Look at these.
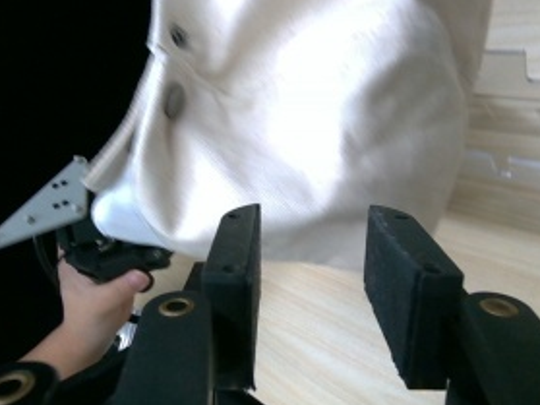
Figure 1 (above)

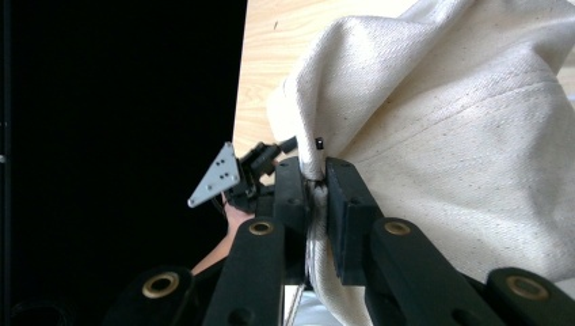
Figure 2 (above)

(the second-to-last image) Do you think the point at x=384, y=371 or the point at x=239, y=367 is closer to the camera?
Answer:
The point at x=239, y=367
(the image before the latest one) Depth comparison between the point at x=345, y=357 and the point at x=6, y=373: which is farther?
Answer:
The point at x=345, y=357
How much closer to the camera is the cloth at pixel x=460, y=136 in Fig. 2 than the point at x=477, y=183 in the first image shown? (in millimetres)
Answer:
121 millimeters
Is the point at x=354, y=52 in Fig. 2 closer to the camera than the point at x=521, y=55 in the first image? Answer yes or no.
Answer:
Yes
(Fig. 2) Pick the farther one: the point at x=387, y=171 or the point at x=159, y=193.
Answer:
The point at x=159, y=193
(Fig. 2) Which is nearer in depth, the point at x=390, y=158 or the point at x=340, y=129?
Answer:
The point at x=340, y=129
